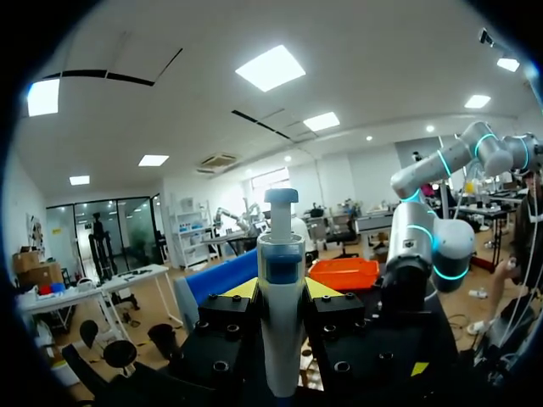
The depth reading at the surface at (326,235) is 4.01 meters.
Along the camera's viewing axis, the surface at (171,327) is 1.16 meters out.
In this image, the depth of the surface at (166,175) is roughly 4.23 meters.
